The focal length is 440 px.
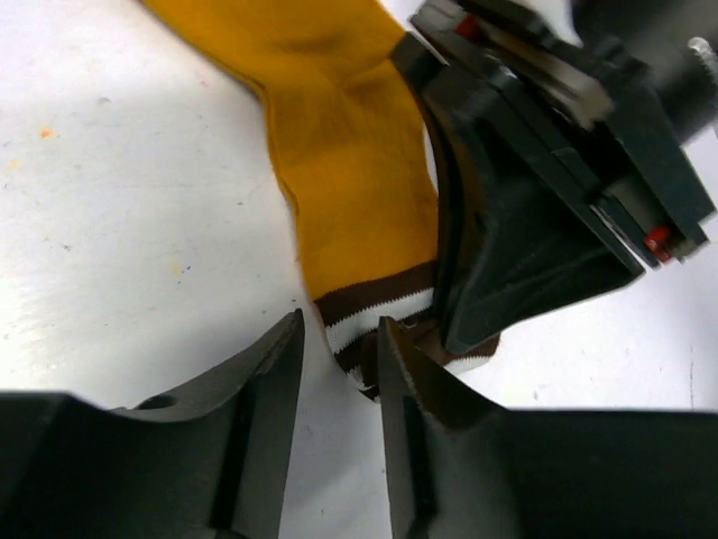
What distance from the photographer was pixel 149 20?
0.537ft

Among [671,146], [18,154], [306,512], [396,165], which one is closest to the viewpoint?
[671,146]

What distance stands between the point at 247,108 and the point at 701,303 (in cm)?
39.2

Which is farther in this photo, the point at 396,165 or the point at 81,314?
the point at 396,165

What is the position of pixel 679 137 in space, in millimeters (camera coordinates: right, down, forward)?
(88, -37, 118)

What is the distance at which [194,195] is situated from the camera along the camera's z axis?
161mm

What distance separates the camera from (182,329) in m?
0.150

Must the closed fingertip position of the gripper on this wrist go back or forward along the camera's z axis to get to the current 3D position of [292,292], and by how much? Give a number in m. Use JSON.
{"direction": "forward", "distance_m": 0.025}

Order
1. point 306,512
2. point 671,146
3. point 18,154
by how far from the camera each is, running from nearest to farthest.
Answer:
point 671,146 < point 18,154 < point 306,512

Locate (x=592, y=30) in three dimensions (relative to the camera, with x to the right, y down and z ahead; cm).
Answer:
(6.3, -6.4, 11.5)

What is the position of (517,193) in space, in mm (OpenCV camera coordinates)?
(44, -22, 121)

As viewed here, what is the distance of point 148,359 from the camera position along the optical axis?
143mm

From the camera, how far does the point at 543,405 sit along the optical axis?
0.238m

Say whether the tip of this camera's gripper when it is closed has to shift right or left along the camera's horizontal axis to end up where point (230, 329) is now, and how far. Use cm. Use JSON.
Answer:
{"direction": "left", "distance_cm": 4.0}

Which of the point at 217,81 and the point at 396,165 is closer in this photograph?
the point at 217,81

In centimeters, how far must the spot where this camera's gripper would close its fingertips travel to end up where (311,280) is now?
3.3

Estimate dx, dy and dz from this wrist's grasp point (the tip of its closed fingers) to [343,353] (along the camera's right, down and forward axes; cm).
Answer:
(0.1, 1.4, 2.6)

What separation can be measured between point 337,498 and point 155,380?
8.1 cm

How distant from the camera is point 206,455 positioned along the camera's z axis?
0.061 m

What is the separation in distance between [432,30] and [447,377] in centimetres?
9.5

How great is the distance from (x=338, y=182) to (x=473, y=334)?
84 mm

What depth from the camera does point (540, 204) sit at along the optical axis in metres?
0.129

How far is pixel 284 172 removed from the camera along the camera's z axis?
179mm

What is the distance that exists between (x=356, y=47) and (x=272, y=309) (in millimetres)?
127

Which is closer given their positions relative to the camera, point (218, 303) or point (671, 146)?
point (671, 146)

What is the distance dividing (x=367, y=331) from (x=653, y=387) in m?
0.240

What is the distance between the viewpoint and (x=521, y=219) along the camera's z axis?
13.2 centimetres
